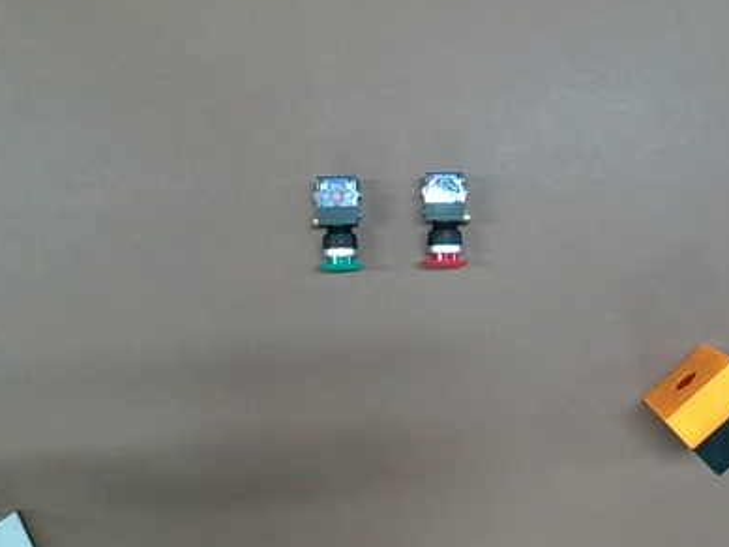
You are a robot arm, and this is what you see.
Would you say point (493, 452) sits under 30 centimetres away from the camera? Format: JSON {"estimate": false}
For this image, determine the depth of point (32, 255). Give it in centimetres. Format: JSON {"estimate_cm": 68.4}
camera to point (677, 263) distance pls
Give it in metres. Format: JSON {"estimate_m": 0.604}
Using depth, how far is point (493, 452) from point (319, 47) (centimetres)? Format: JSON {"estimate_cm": 38.3}
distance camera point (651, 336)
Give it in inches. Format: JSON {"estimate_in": 24.1}
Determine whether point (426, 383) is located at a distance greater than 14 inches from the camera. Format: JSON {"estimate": true}
